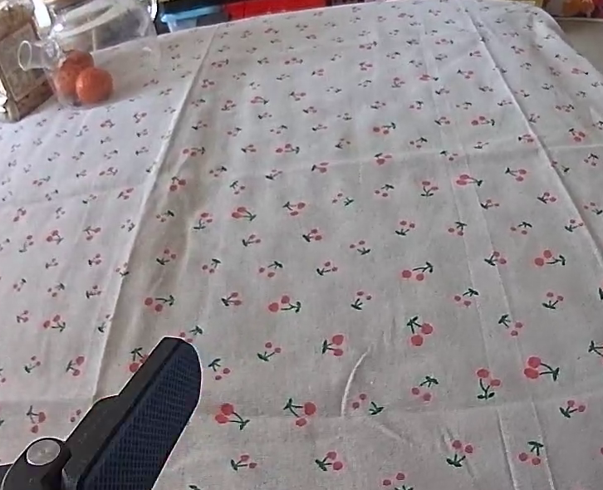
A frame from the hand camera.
**Question:** In terms of distance to the camera, which is greater: pixel (x=517, y=41) or pixel (x=404, y=130)?
A. pixel (x=404, y=130)
B. pixel (x=517, y=41)
**Answer:** B

**Question:** In terms of distance to the camera, which is greater: pixel (x=365, y=144) or pixel (x=32, y=10)?
A. pixel (x=32, y=10)
B. pixel (x=365, y=144)
**Answer:** A

**Question:** In terms of distance to the camera, which is greater: pixel (x=586, y=328) or pixel (x=115, y=340)?
A. pixel (x=586, y=328)
B. pixel (x=115, y=340)
**Answer:** B

